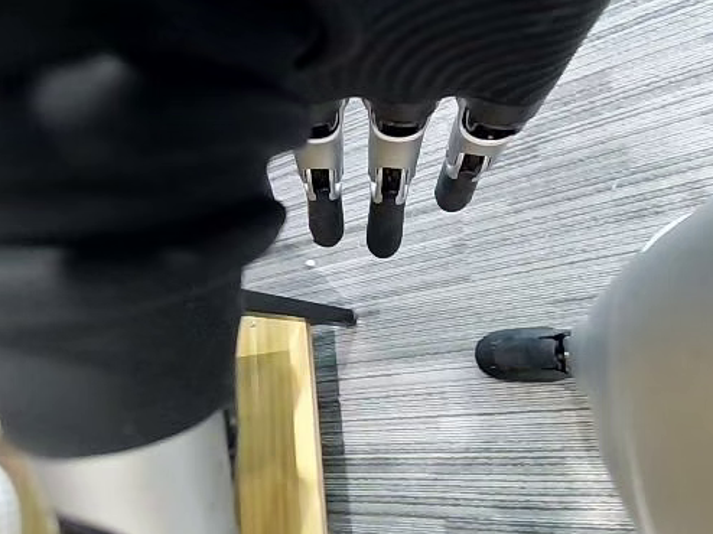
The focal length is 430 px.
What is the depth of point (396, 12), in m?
0.056
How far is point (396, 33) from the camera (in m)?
0.060
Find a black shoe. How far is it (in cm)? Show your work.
Pixel: (530, 355)
Opposite edges: (522, 328), (522, 381)
Apparent size = 381 - 328 = 53 px
Physical size ≈ 6.4 cm
Depth = focal length * physical size / apparent size = 430 * 6.4 / 53 = 51.9 cm
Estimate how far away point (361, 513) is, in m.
0.611
